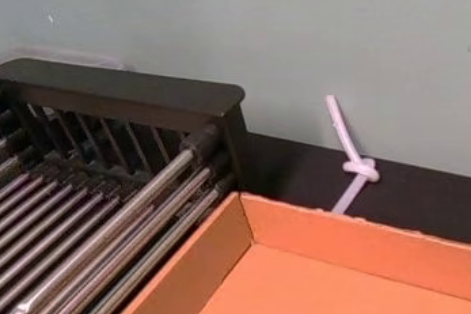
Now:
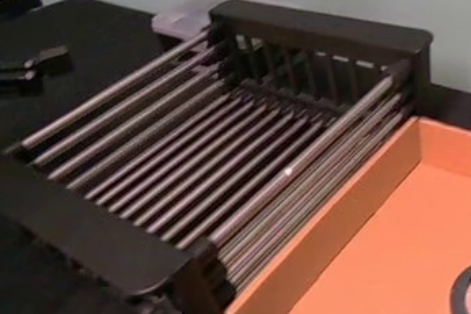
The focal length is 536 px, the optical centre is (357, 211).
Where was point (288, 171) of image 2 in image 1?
[27, 306]
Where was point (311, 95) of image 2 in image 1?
[124, 169]
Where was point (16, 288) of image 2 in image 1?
out of view
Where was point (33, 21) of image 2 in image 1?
out of view
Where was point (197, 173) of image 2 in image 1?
out of view
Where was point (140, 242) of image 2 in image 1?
out of view
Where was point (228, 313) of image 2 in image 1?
out of view
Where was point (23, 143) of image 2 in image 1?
out of view
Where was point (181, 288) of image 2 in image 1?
out of view
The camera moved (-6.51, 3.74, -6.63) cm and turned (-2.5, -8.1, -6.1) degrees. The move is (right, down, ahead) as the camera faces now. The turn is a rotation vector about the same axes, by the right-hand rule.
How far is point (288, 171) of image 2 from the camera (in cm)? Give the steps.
Match in image 1: (27, 306)
Lens distortion: small
Corrected for the turn = (27, 306) rotated by (2.5, 8.1, 6.1) degrees = (119, 247)
Disparity in x = 119 − 288 = -169 px
Pixels from centre = 119 − 357 = -238 px
Depth = (focal length × move right − pixels from centre × move ahead) ÷ disparity = (536 × (-6.51) − (-238) × (-6.63)) ÷ (-169) = (-3489.36 − 1577.94) ÷ (-169) = -5067.3 ÷ (-169) = 30.0 cm
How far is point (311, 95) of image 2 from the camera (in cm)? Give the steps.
Match in image 1: (124, 169)
Lens distortion: small
Corrected for the turn = (124, 169) rotated by (2.5, 8.1, 6.1) degrees = (215, 128)
Disparity in x = 215 − 311 = -96 px
Pixels from centre = 215 − 357 = -142 px
Depth = (focal length × move right − pixels from centre × move ahead) ÷ disparity = (536 × (-6.51) − (-142) × (-6.63)) ÷ (-96) = (-3489.36 − 941.46) ÷ (-96) = -4430.82 ÷ (-96) = 46.2 cm
